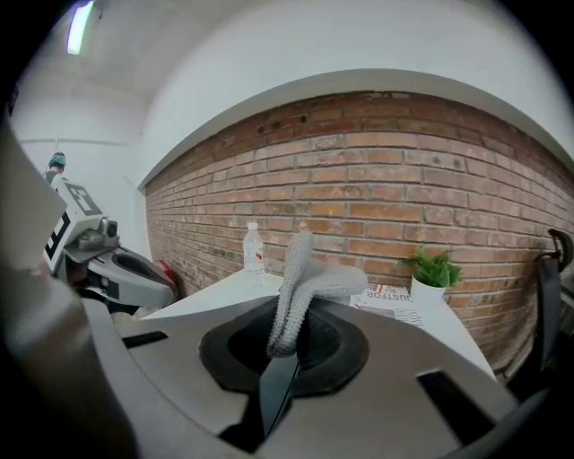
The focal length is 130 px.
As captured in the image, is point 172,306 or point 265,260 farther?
point 265,260

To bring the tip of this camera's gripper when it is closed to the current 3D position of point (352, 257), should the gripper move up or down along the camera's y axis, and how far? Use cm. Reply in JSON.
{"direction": "down", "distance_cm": 4.4}

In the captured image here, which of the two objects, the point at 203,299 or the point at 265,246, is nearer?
the point at 203,299

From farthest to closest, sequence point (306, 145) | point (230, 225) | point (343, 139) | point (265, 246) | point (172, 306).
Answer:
1. point (230, 225)
2. point (265, 246)
3. point (306, 145)
4. point (343, 139)
5. point (172, 306)

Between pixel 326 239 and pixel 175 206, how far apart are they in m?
1.20

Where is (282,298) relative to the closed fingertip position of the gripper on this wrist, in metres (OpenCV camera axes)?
(0.003, -0.004, -0.018)

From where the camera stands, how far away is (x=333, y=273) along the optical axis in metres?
0.10

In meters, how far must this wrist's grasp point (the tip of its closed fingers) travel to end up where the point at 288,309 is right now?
0.03

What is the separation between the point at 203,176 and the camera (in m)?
0.72

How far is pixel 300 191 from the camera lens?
1.552 ft

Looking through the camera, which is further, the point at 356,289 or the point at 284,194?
the point at 284,194

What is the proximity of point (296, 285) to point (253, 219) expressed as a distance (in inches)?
20.13

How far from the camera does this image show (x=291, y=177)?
1.574 ft

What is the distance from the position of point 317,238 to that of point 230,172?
51.8 cm

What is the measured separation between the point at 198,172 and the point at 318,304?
0.97m

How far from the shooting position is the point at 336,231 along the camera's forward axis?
0.43 metres

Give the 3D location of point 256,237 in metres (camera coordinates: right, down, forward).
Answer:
(-0.104, 0.029, 0.433)

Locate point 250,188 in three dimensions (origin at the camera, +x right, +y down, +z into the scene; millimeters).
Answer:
(-162, -173, 567)

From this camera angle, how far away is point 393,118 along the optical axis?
303 mm

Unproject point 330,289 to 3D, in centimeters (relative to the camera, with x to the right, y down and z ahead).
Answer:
(3.0, 4.3, 8.9)

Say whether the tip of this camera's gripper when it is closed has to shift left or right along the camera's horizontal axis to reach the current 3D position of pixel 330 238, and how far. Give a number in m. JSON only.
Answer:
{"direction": "right", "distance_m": 0.151}

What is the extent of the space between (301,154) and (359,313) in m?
0.50

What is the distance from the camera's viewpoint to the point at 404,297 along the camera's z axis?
29.4 cm

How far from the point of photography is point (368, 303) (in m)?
0.30

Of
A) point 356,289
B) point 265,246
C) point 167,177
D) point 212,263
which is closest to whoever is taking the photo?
point 356,289

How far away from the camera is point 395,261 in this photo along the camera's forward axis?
0.36 metres

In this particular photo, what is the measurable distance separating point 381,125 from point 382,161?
0.13 metres
